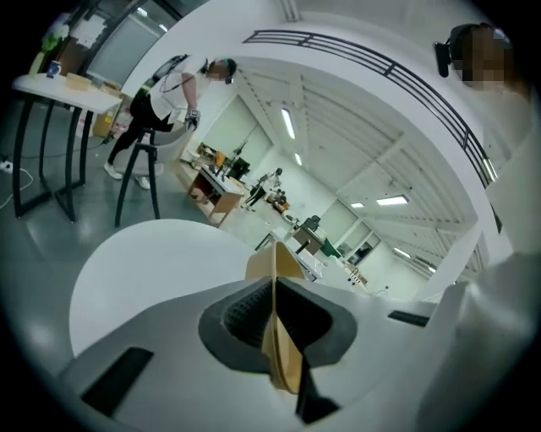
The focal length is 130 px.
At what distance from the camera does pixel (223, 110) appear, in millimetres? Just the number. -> 2823
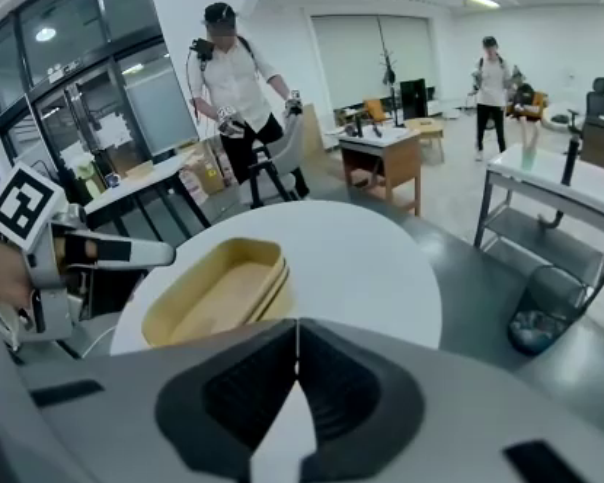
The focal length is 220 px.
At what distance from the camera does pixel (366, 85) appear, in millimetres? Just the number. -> 3633
